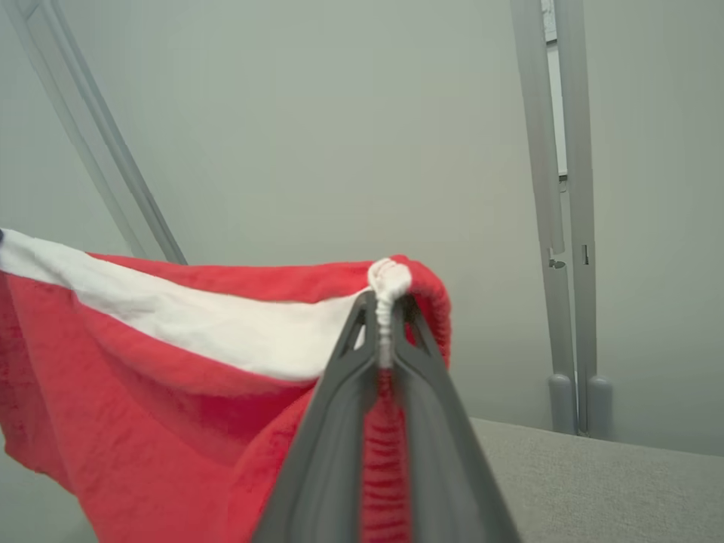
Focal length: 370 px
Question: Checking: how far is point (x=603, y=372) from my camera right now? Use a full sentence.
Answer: The camera sees point (x=603, y=372) at a depth of 642 millimetres.

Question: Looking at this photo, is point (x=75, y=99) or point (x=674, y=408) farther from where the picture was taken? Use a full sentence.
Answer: Between point (x=75, y=99) and point (x=674, y=408), the one lying at greater depth is point (x=75, y=99).

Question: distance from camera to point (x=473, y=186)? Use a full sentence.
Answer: Measured from the camera, point (x=473, y=186) is 573 millimetres away.

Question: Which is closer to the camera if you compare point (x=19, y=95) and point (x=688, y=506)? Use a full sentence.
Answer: Between point (x=19, y=95) and point (x=688, y=506), the one that comes first in depth is point (x=688, y=506).

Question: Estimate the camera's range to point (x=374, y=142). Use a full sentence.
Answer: From the viewpoint of this photo, point (x=374, y=142) is 587 millimetres away.

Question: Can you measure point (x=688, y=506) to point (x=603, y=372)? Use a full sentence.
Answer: distance from point (x=688, y=506) to point (x=603, y=372) is roughly 336 millimetres

